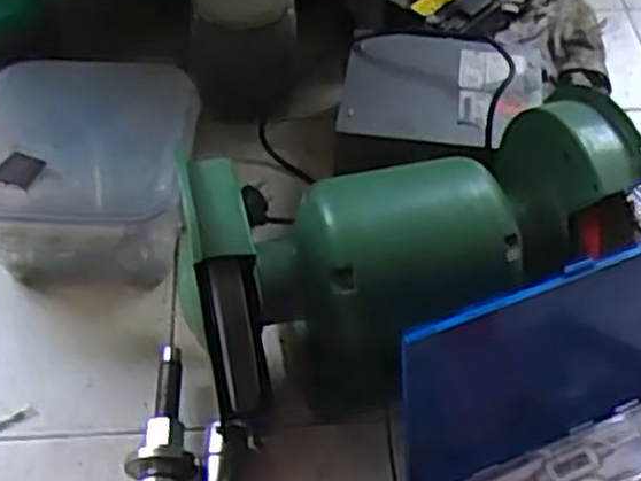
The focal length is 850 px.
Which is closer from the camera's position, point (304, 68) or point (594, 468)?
point (594, 468)

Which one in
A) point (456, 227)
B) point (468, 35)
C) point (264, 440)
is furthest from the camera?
point (468, 35)

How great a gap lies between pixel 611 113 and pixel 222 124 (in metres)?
0.469

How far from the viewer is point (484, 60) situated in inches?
37.54

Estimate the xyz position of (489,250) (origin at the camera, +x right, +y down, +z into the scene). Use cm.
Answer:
(13.3, 0.8, 67.4)

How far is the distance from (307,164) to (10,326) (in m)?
0.371

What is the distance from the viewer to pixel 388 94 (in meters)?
0.905

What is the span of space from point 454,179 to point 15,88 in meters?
0.436

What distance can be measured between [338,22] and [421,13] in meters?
0.114

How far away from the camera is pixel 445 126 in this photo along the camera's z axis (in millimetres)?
878

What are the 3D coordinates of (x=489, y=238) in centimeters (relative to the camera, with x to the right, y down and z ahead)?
(13.5, -0.2, 67.9)

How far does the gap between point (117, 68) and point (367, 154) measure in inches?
10.64

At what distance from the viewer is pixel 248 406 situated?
0.670 metres

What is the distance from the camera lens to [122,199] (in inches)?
31.31

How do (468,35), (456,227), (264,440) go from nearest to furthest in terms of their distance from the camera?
(456,227) → (264,440) → (468,35)

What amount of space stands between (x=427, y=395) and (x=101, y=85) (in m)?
0.441

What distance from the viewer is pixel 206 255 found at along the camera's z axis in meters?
0.597

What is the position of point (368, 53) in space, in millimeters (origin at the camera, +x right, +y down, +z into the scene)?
(53, -207, 940)

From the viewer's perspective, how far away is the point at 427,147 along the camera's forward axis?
0.882 m

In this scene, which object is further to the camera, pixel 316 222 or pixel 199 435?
pixel 199 435

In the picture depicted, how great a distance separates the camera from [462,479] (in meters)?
0.719

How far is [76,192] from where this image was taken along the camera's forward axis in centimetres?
78.6

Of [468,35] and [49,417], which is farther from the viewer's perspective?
[468,35]
